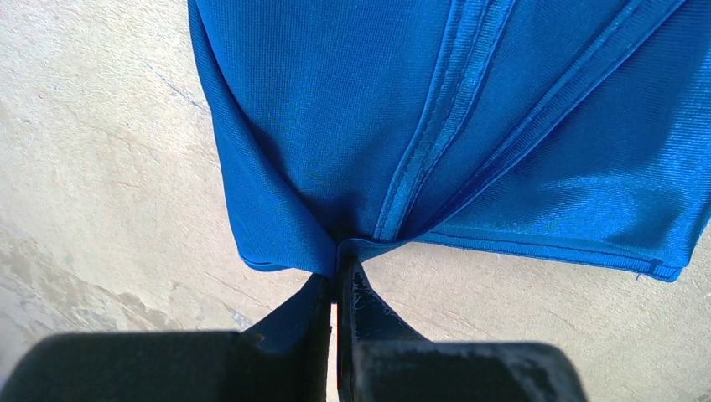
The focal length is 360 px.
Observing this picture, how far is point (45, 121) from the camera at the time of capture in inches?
6.25

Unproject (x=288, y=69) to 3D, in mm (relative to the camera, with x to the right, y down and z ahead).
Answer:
(-22, -41, 109)

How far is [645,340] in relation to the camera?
156 mm

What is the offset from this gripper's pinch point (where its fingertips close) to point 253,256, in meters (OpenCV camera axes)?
(-0.037, -0.003, 0.002)

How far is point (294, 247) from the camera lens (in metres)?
0.132

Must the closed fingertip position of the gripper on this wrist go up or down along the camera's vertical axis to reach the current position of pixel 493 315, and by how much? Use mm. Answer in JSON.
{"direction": "down", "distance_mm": 27}

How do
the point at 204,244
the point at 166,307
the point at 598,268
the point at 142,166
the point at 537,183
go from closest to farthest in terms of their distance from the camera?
1. the point at 537,183
2. the point at 598,268
3. the point at 142,166
4. the point at 204,244
5. the point at 166,307

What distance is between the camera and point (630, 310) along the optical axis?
0.148 m

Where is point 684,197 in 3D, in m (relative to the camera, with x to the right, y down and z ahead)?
(0.098, -0.002, 0.108)

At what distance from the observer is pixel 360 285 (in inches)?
4.50

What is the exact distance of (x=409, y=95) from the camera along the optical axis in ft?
0.352

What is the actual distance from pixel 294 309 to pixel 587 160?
9.5 centimetres

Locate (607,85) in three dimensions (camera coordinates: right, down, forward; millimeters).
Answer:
(67, -32, 96)

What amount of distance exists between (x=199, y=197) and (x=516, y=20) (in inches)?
5.61

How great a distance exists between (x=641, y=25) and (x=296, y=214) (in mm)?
110

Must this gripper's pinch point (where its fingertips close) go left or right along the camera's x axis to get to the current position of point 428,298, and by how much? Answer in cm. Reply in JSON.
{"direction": "right", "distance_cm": 4.0}

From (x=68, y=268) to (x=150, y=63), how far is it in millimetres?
183

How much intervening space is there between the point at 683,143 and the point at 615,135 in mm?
17

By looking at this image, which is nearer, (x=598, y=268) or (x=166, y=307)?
(x=598, y=268)

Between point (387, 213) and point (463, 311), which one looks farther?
point (463, 311)

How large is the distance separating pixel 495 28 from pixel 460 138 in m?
0.032

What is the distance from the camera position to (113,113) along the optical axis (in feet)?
0.483

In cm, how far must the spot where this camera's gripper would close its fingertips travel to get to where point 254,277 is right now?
6.8

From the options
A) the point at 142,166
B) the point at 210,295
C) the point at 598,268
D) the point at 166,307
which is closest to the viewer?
the point at 598,268

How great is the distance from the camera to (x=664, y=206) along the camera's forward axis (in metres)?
0.110

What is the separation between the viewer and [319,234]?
132 millimetres
